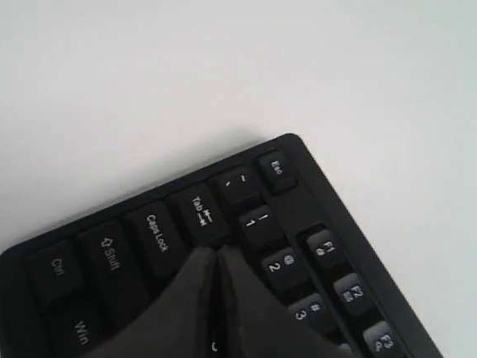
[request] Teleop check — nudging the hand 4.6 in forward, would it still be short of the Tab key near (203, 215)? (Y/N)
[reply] N
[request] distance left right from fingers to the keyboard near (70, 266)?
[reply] left: 2 in
